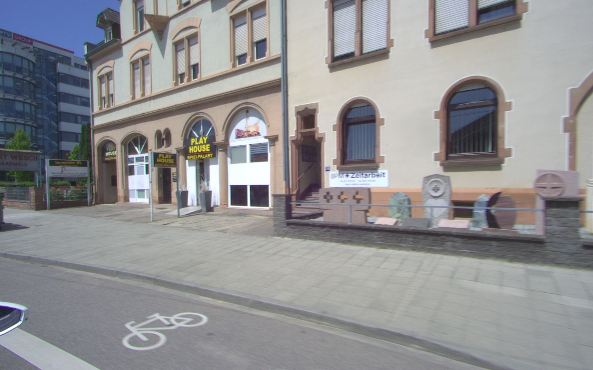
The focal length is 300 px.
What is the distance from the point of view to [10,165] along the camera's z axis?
2724cm

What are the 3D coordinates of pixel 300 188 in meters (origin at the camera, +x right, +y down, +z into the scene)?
(0.12, -0.07, 11.22)

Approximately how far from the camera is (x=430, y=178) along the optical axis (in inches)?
286

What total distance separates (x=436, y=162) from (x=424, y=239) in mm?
3435

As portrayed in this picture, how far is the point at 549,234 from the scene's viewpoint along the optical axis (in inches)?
184

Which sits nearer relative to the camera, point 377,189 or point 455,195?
point 455,195

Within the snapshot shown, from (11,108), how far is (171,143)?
5031cm

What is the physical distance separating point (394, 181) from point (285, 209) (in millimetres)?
3558

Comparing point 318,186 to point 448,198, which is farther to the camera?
point 318,186

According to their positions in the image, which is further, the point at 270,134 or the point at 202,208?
the point at 202,208

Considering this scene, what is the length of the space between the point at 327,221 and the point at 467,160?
3949 mm

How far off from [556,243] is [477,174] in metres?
3.47

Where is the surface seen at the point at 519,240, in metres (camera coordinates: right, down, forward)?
(3.58, 0.78, 4.89)

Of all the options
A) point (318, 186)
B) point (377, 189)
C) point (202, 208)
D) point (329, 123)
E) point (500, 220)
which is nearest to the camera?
point (500, 220)

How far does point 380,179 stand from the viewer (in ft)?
30.4

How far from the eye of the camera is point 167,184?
1622 centimetres

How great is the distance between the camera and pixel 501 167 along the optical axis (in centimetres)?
755

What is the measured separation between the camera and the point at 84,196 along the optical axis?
1992cm

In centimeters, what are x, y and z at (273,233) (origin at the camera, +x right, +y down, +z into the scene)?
(-65, 112, 828)

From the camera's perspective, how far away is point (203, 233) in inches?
339

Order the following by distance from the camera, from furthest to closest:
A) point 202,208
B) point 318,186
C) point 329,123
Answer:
1. point 202,208
2. point 318,186
3. point 329,123

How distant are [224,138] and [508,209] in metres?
10.5

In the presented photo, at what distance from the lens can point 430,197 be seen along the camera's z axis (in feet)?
23.8
